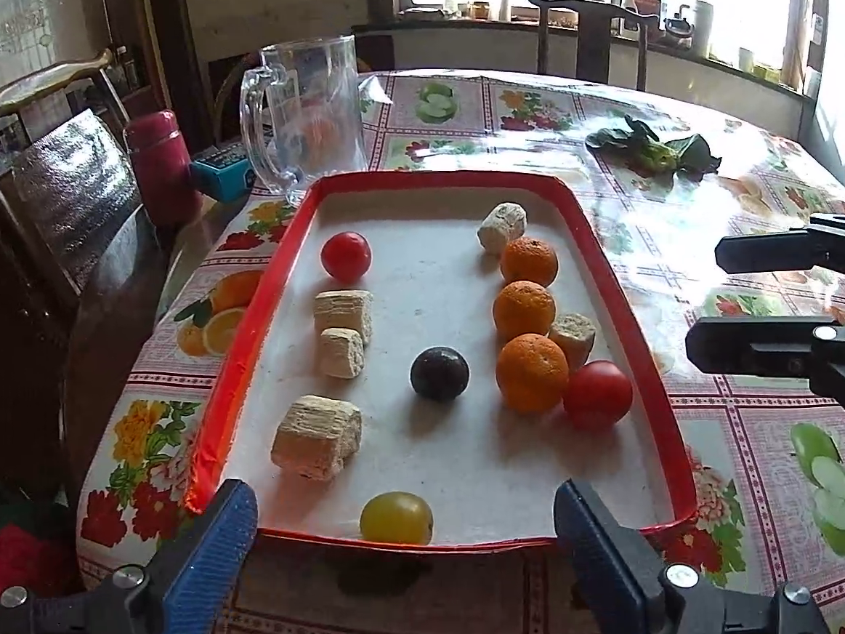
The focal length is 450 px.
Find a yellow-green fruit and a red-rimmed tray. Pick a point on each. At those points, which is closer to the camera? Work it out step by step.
Yellow-green fruit: pixel (397, 517), depth ≈ 15.8 cm
Red-rimmed tray: pixel (426, 287), depth ≈ 28.3 cm
Depths: 15.8 < 28.3
Closer: yellow-green fruit
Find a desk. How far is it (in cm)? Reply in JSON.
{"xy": [753, 396], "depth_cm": 20.7}
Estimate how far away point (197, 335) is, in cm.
26.9
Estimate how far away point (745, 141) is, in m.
0.459
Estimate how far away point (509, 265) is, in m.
0.263
